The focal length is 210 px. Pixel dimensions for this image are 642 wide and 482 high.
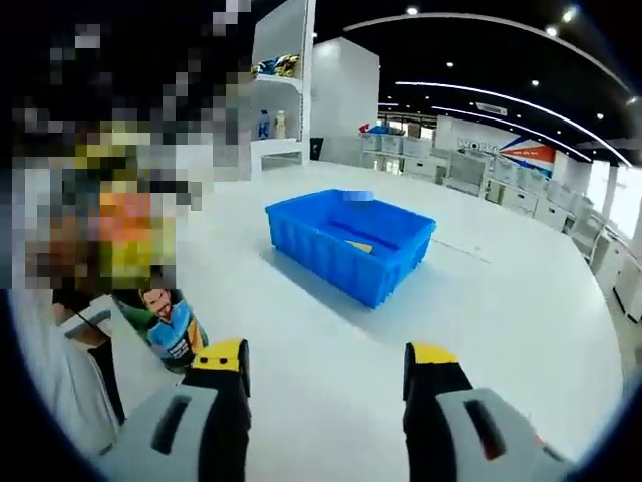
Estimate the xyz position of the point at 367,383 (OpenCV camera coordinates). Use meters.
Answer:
(0.032, 0.130, 0.162)

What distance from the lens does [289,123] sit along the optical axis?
1.13 metres

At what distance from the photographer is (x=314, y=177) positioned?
2.897 feet

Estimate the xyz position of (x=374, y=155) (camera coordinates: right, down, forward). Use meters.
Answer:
(0.549, -1.148, 2.612)

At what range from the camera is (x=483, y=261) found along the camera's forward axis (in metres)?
0.34

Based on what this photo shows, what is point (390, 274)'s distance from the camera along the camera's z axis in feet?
0.76

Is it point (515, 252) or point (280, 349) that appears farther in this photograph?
point (515, 252)

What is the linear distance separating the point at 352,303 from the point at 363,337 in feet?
0.18

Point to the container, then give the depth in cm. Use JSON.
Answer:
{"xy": [166, 326], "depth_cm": 11.9}

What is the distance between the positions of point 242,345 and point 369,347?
0.490 feet

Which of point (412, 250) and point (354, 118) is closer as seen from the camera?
point (412, 250)

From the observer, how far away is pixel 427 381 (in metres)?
0.07

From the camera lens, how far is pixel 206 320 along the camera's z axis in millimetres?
212

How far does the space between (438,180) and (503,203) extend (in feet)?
2.60

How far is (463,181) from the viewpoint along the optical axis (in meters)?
1.90

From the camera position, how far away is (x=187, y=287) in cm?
25.8

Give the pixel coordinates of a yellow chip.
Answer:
(359, 246)

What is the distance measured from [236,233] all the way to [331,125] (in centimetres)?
266.7

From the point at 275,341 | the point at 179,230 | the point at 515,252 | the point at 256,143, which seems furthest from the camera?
the point at 256,143
